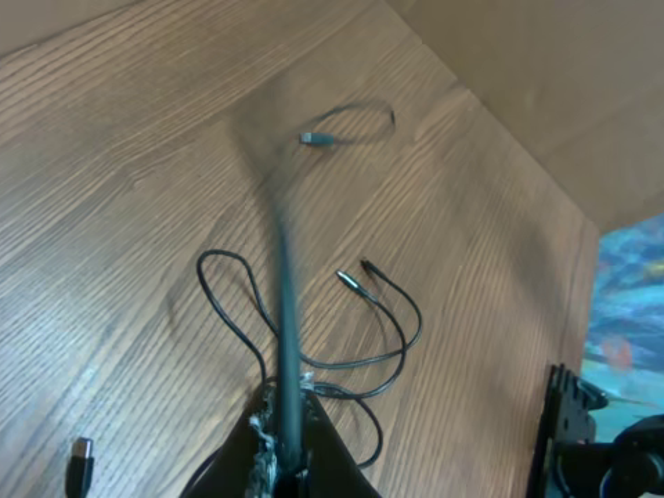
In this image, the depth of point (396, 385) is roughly 51.5cm.
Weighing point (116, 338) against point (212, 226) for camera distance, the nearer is point (116, 338).
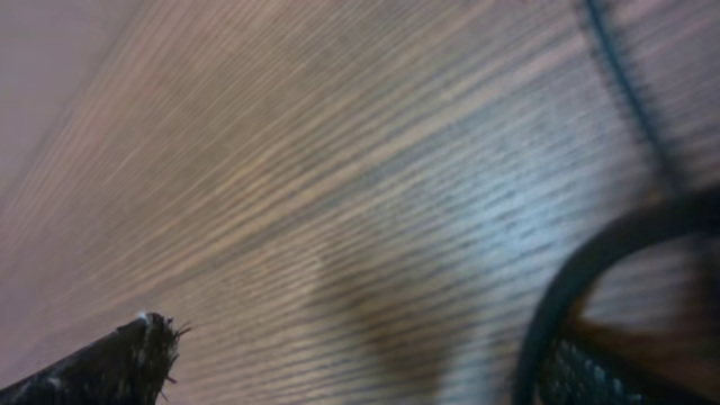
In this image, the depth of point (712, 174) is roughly 8.1cm.
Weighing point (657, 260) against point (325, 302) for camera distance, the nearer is point (657, 260).
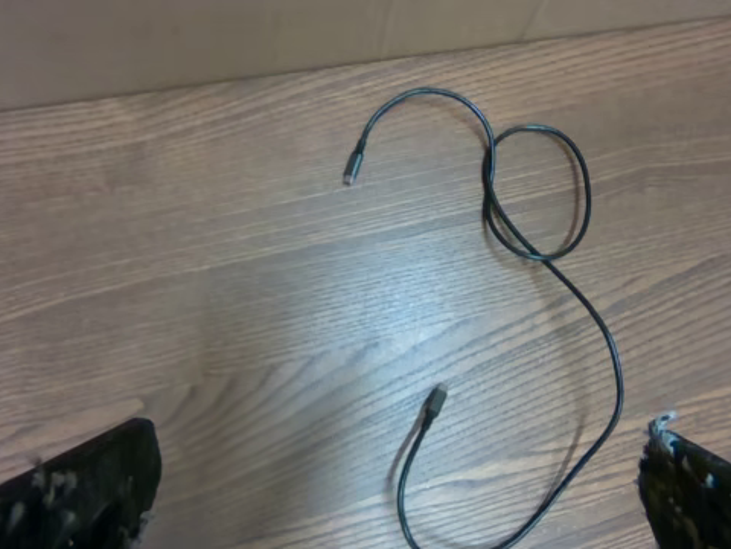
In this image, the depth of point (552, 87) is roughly 48.0cm.
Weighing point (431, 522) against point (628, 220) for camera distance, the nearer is point (431, 522).
